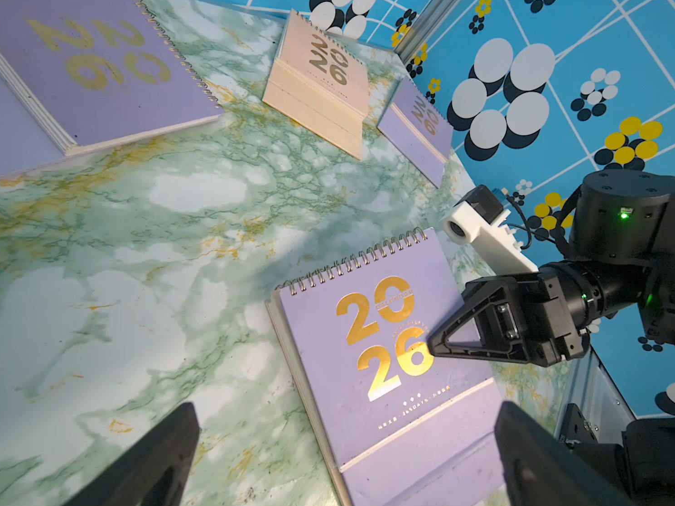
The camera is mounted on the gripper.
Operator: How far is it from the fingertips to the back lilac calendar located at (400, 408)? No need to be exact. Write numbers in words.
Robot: Seven inches.
